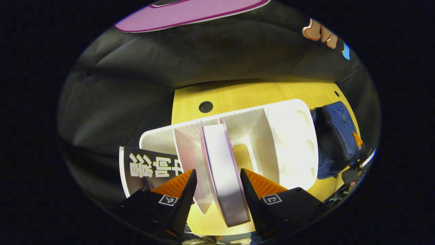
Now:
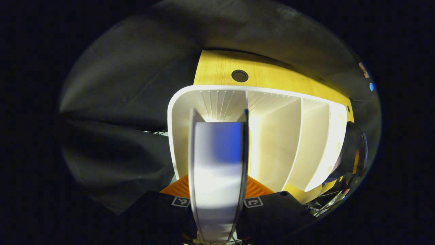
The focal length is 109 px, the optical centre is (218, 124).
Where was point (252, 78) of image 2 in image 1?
[216, 105]
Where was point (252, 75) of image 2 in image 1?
[216, 102]
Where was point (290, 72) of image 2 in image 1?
[255, 86]
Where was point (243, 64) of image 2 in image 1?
[208, 95]
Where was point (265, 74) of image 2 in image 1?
[229, 97]
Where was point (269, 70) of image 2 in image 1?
[232, 92]
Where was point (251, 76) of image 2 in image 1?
[215, 104]
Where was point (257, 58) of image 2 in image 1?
[220, 85]
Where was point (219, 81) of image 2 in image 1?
[189, 116]
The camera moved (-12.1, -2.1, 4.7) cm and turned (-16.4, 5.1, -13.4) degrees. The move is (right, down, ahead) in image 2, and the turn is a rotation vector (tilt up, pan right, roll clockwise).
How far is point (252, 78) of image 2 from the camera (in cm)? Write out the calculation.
In image 1: (216, 105)
Lens distortion: too large to triangulate
Estimated depth ≈ 32.7 cm
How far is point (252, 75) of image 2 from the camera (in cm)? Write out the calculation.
In image 1: (216, 102)
Lens distortion: too large to triangulate
Estimated depth ≈ 32.7 cm
